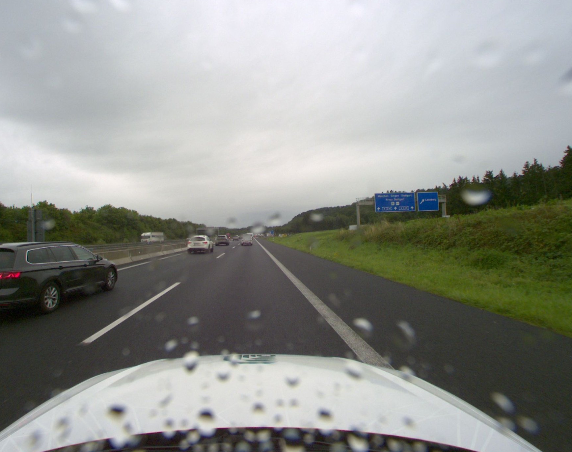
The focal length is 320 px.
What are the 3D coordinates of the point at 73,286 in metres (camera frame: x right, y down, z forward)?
(-4.94, 1.40, 6.80)

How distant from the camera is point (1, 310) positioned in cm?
471

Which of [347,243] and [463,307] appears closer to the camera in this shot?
[463,307]

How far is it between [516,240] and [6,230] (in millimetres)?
84685

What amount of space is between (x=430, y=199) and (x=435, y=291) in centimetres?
7016

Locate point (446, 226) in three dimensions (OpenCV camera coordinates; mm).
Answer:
(8323, 19, 18252)

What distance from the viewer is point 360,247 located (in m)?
25.7

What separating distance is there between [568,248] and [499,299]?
15.8ft

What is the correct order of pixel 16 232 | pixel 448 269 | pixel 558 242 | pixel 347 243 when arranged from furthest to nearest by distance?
1. pixel 16 232
2. pixel 347 243
3. pixel 448 269
4. pixel 558 242

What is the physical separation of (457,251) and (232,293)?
436 inches

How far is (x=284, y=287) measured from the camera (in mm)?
9235

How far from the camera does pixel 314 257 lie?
71.4 feet

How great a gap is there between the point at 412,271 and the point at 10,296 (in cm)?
1251

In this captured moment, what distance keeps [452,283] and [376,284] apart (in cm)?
207

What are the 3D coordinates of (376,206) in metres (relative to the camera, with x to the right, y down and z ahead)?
(18.69, -4.03, 71.29)

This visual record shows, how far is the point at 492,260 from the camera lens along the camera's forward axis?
12.2 m

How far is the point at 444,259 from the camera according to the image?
48.7 ft

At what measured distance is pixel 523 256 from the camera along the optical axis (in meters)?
11.7

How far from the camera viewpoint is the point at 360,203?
233ft

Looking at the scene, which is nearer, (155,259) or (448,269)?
(448,269)

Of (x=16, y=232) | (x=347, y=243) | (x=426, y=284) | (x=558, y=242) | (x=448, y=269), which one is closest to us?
(x=426, y=284)

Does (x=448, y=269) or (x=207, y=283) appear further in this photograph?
(x=448, y=269)

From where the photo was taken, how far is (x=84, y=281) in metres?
7.25
